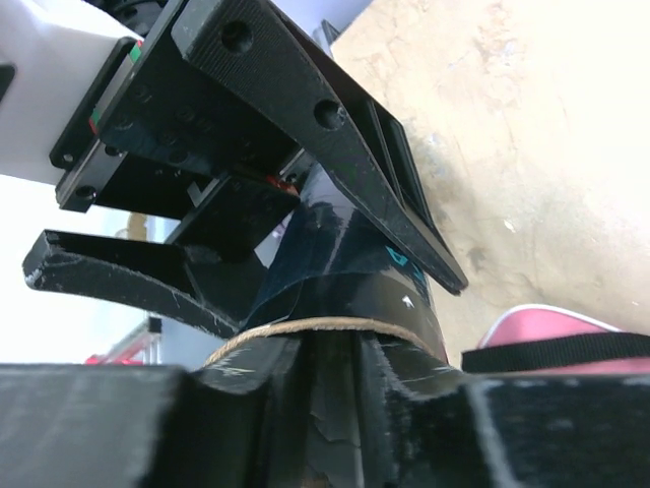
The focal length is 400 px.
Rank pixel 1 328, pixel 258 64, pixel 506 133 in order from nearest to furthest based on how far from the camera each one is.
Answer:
pixel 258 64, pixel 506 133, pixel 1 328

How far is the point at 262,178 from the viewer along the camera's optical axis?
0.554ft

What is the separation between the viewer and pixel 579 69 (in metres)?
0.322

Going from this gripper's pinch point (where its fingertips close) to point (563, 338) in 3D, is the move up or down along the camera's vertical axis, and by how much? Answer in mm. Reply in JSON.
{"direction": "down", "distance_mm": 36}

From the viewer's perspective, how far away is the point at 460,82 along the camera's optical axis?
0.404 metres

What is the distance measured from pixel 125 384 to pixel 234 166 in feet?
0.431

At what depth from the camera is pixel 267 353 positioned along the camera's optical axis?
8.6 centimetres

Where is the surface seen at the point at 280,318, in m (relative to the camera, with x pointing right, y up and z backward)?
(-0.013, -0.017, -0.102)

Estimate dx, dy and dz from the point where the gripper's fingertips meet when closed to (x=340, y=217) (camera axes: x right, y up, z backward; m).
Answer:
(0.004, 0.030, -0.002)

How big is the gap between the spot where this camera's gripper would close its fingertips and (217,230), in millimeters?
60

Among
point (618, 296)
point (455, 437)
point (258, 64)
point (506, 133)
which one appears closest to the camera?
point (455, 437)

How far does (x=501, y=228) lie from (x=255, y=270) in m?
0.235

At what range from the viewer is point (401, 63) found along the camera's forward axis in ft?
1.542

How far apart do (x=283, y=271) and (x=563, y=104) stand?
312mm

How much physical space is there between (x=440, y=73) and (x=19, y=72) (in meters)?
0.403

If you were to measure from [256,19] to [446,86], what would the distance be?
0.366 meters

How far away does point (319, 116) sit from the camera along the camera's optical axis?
120 mm

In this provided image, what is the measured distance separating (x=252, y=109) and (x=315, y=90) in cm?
3.3

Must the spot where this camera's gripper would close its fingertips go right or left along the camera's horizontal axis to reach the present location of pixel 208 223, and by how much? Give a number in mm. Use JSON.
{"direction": "left", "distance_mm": 51}

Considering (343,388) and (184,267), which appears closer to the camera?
(343,388)

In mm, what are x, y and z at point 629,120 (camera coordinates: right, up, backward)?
(216, 95, -288)

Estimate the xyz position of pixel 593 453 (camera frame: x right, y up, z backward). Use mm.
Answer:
(19, -15, -29)

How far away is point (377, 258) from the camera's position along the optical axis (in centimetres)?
12.6

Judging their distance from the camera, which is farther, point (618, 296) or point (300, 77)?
point (618, 296)

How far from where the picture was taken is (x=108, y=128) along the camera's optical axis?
114mm

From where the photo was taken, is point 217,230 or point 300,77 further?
point 217,230

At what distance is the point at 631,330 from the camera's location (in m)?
0.259
